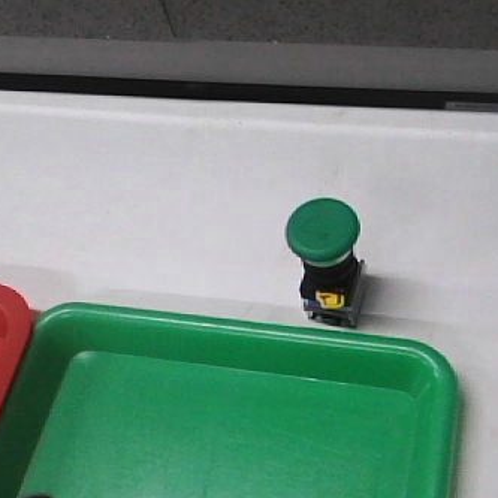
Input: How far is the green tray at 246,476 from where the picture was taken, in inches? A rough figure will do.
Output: 16 inches
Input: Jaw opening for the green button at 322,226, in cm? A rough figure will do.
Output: 4 centimetres
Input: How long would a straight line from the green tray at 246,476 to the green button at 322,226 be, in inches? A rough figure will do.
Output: 5 inches
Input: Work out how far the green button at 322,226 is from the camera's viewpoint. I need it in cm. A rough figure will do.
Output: 37 centimetres
